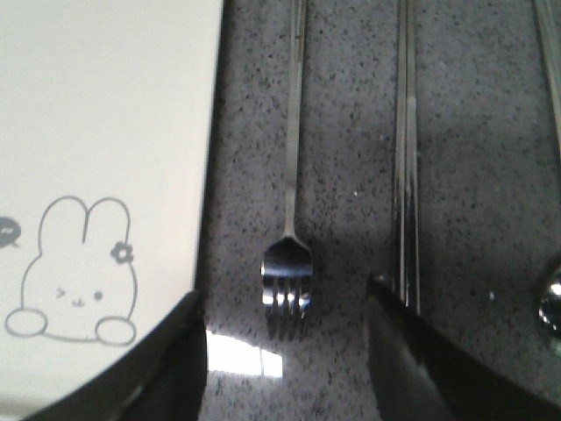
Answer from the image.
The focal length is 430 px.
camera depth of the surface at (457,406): 6.3 centimeters
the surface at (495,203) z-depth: 21.8 centimeters
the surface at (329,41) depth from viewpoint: 23.5 centimeters
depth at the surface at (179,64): 23.6 centimeters
